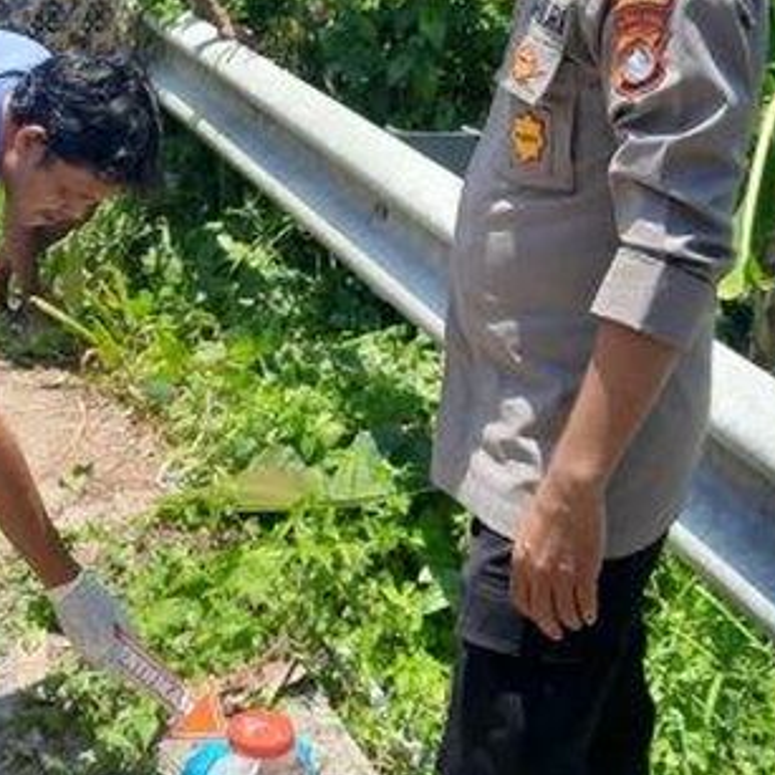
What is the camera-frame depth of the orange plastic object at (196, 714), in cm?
299.8
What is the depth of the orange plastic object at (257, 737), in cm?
275.2
